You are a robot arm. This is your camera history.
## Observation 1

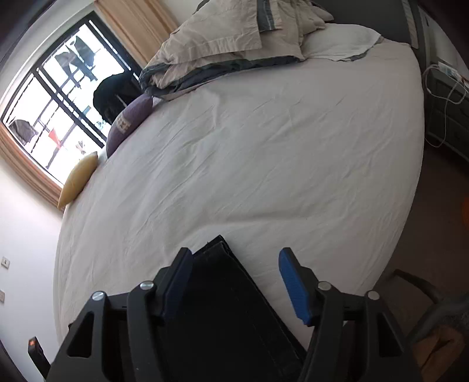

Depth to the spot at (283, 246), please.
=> 16.2 centimeters
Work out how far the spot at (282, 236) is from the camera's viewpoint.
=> 16.8 centimeters
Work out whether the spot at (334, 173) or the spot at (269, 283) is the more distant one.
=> the spot at (334, 173)
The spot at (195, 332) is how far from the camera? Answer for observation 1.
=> 14.7 centimeters
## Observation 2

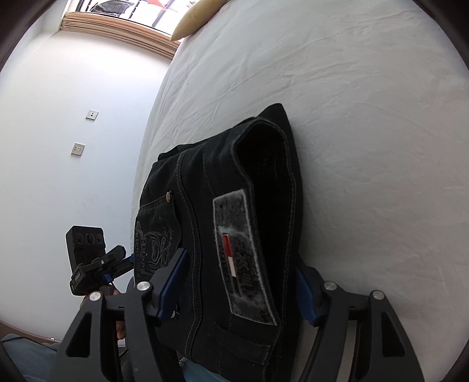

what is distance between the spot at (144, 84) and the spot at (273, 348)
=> 205.2 centimeters
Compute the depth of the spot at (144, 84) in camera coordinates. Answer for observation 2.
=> 138.0 centimeters
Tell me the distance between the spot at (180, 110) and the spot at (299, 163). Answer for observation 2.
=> 27.4 centimeters
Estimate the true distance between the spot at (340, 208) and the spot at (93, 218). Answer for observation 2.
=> 129.6 centimeters
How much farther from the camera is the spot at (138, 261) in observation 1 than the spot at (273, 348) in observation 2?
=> 16.0 centimeters
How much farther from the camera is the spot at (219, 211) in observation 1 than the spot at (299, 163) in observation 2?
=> 11.5 centimeters
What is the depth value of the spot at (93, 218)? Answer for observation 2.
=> 92.1 centimeters
